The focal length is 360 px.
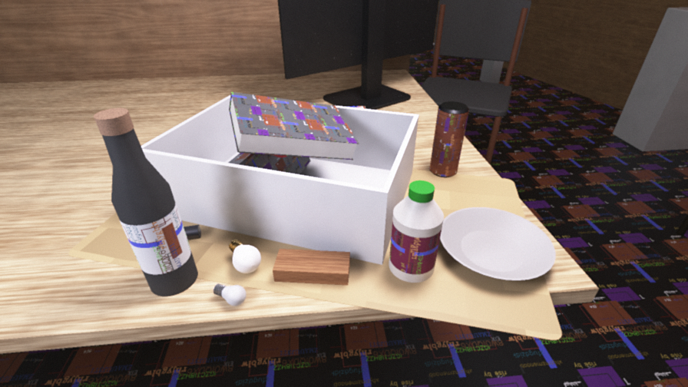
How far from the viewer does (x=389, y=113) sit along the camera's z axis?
64.8 centimetres

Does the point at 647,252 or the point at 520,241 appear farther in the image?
the point at 647,252

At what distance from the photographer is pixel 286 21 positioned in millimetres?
814

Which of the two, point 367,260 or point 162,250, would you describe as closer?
point 162,250

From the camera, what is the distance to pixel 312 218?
1.625 feet

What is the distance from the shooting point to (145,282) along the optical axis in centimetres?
47.9

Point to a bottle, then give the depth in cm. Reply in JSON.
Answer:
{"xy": [146, 208], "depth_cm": 38.6}

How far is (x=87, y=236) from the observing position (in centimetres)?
55.5

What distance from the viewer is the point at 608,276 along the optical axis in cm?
139.2

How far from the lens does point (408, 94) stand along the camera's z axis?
3.508ft

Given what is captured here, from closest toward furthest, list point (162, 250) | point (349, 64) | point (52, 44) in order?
point (162, 250) → point (349, 64) → point (52, 44)

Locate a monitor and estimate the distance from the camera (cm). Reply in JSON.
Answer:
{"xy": [355, 41], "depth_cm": 94.7}

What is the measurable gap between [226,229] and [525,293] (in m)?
0.431

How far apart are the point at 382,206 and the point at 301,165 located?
27.8 centimetres

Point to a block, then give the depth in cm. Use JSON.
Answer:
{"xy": [312, 266], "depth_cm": 47.0}

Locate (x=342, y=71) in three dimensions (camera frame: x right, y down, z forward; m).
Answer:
(-0.004, -0.439, 1.308)

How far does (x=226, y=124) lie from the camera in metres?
0.728

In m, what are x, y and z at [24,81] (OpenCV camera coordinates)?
(-1.080, -0.380, 1.223)

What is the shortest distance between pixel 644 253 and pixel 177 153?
5.869 feet

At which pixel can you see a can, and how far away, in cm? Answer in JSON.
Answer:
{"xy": [448, 138], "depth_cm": 64.4}

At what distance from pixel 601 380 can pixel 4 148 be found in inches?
65.36
